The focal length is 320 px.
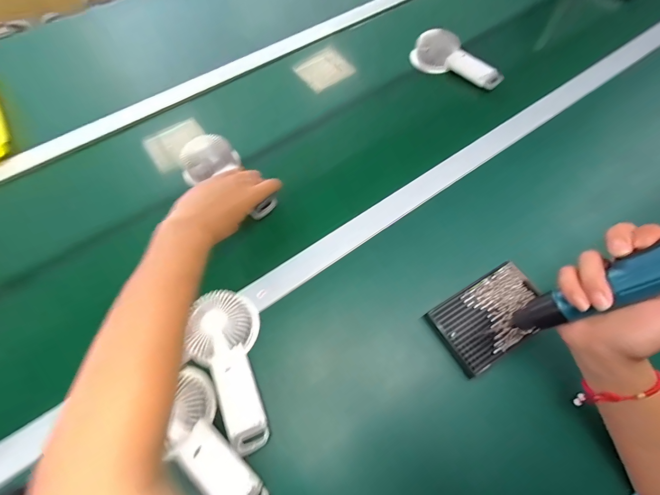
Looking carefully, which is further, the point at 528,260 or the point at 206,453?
the point at 528,260

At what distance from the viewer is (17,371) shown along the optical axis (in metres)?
0.451

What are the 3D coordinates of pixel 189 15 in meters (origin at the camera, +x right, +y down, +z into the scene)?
(-0.648, -1.073, 1.465)

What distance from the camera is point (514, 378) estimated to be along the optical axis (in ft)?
1.355

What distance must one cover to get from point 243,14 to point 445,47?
1367 mm

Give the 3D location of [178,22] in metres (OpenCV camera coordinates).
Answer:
(-0.699, -1.037, 1.456)

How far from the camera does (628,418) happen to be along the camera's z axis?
31.3 cm

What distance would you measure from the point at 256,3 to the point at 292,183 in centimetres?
115.8

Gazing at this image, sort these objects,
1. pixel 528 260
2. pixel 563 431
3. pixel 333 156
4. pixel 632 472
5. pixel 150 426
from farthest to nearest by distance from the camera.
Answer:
pixel 528 260
pixel 333 156
pixel 563 431
pixel 632 472
pixel 150 426

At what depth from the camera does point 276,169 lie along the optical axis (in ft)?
3.287

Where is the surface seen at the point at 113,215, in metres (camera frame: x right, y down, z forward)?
(-0.434, -0.063, 0.633)

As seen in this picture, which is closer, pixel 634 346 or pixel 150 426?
pixel 150 426

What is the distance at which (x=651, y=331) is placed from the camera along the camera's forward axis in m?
0.260

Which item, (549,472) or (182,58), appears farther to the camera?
(182,58)

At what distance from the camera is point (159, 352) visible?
251 mm

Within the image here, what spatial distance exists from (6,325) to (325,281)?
725 millimetres

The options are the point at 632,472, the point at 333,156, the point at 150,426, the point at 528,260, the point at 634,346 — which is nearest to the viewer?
the point at 150,426

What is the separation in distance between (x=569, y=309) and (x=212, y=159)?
1.651 feet

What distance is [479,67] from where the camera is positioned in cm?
60.0

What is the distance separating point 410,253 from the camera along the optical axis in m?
1.075

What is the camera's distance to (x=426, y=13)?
1.882 metres

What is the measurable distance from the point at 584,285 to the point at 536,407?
0.203 m

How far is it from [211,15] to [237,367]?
1.761m
